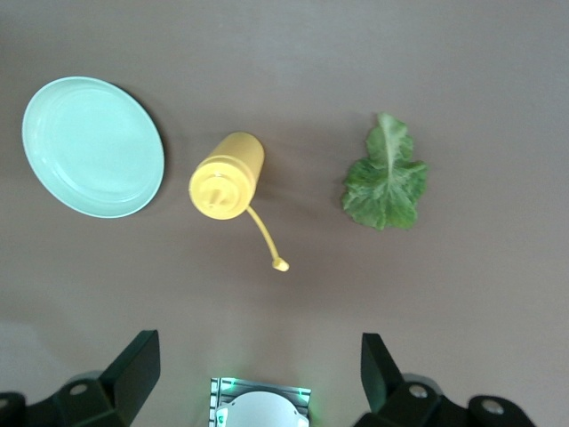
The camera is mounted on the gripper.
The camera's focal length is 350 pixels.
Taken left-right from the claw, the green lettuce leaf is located 15 centimetres to the right.
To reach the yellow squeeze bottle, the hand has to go left.
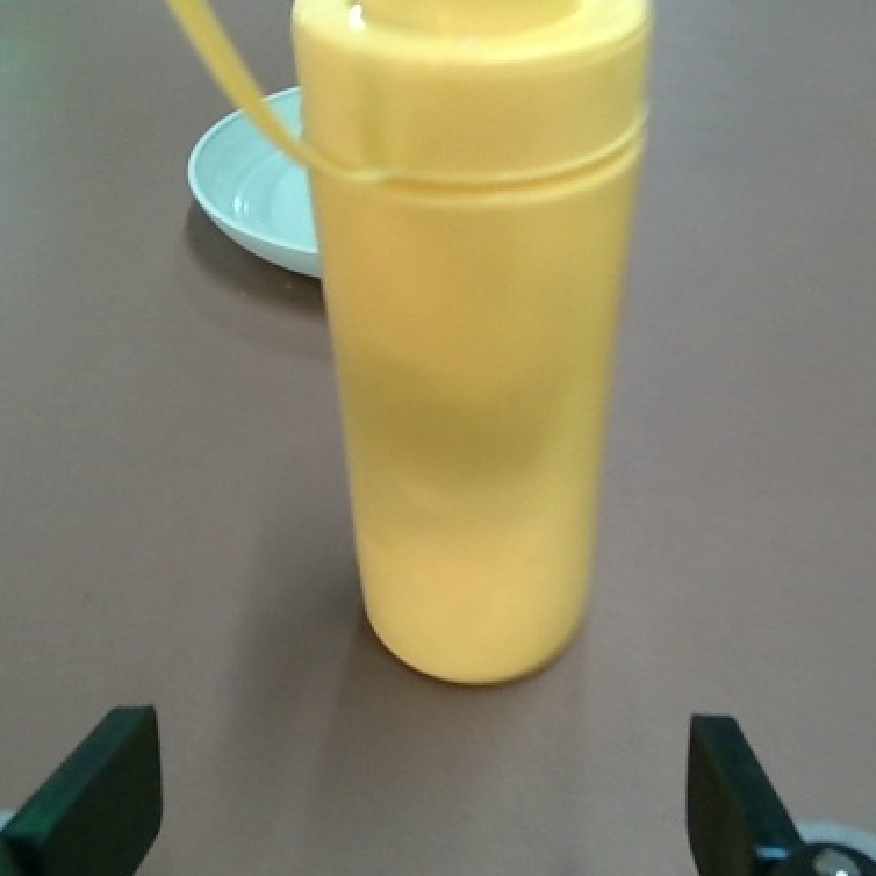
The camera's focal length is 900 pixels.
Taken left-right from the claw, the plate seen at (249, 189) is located 10 centimetres to the left.
